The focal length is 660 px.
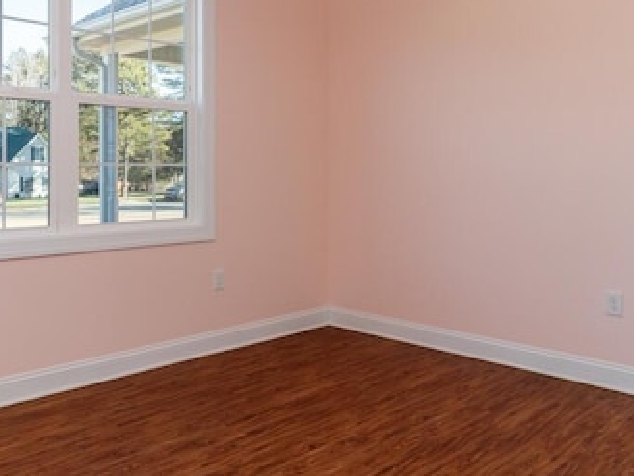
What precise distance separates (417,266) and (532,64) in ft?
4.86

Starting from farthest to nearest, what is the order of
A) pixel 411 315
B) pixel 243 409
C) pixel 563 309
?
pixel 411 315, pixel 563 309, pixel 243 409

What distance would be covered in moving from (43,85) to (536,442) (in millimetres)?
2996

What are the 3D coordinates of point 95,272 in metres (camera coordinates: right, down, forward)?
(-1.25, 0.19, 3.61)

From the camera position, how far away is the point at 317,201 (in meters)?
5.00

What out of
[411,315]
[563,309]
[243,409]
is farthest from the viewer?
[411,315]

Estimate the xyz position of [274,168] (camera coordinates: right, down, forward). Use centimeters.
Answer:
(-31, -49, 464)

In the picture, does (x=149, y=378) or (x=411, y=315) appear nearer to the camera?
(x=149, y=378)

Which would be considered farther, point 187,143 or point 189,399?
point 187,143

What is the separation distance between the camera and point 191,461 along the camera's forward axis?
2712 millimetres

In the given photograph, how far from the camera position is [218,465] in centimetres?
268

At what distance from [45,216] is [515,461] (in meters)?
2.57

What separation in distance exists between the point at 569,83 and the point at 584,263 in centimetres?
101

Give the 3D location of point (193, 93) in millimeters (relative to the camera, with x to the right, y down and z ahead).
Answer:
(-796, -928, 4128)

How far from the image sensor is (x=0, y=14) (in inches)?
127

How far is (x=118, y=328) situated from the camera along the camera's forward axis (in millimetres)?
3745

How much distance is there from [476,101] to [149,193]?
2124mm

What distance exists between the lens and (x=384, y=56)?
4643 mm

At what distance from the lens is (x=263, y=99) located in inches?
177

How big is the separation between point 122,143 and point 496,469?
262cm

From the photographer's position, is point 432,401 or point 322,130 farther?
point 322,130

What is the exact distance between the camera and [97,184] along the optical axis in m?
3.71

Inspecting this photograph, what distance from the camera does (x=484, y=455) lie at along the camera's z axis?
9.42 feet
